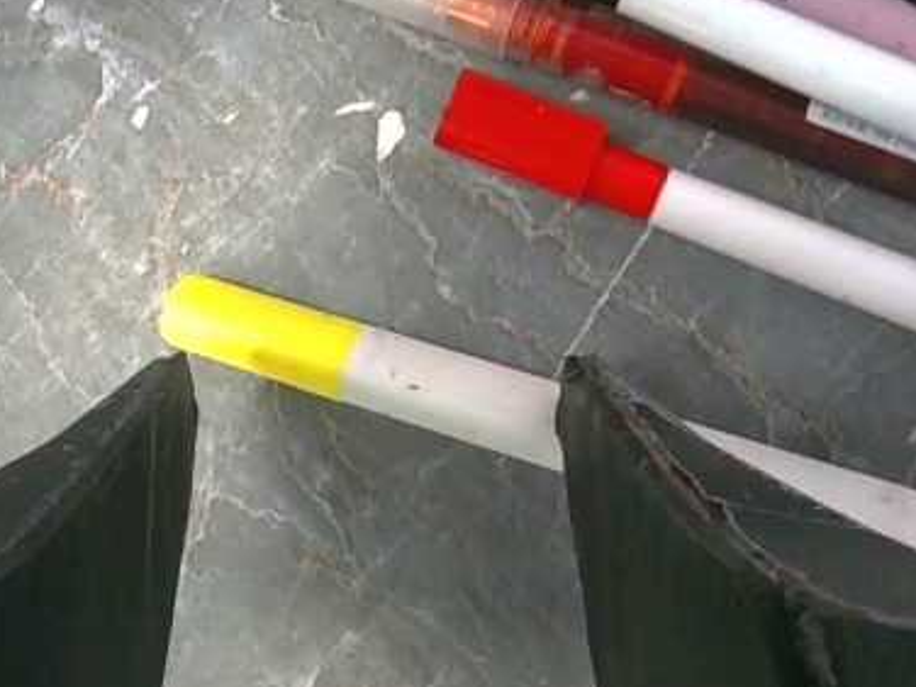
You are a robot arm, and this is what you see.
[request] Teleop here, how wide is the yellow cap at x=225, y=322 so I can set the jaws, in inches? Digits only.
[reply] 0.5
[request] wondering how long the yellow cap at x=225, y=322 is
[inches] Digits only.
[reply] 1.2
[request] What's the distance from my viewpoint to the pen at x=527, y=135, in inches? Digits only.
[reply] 5.9
[request] Please report the distance between the lens and the yellow cap at x=225, y=322. [inches] Digits only.
[reply] 6.5
